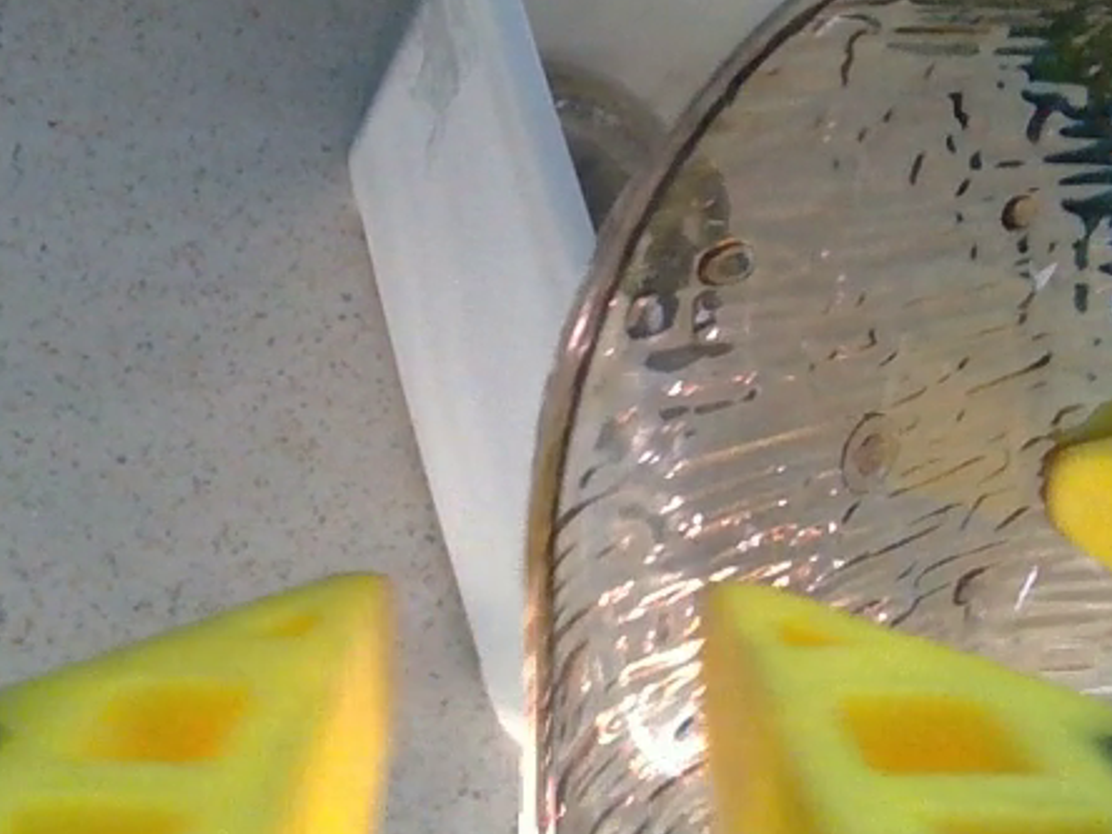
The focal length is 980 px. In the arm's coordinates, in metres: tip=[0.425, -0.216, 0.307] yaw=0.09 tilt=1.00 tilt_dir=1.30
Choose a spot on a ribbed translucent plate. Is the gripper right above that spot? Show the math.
Ribbed translucent plate: at (955, 211)
Where the gripper would land: (130, 695)
Offset right in the image ≈ 0.081 m
Offset up in the image ≈ 0.069 m
Image right, in the arm's axes = (cos(yaw), sin(yaw)) = (cos(0.09), sin(0.09)) = (0.996, 0.090)
Image up, in the arm's axes = (-sin(yaw), cos(yaw)) = (-0.090, 0.996)
Move = offset right × image right + offset up × image up = 0.081 × (0.996, 0.090) + 0.069 × (-0.090, 0.996) = (0.074, 0.076) m
New position = tip + move = (0.425, -0.216) + (0.074, 0.076) = (0.499, -0.140) m
Distance to move = √(0.074² + 0.076²) = 0.106 m
Lined up (within 0.02 m)? 0.106 ≥ 0.02, so no
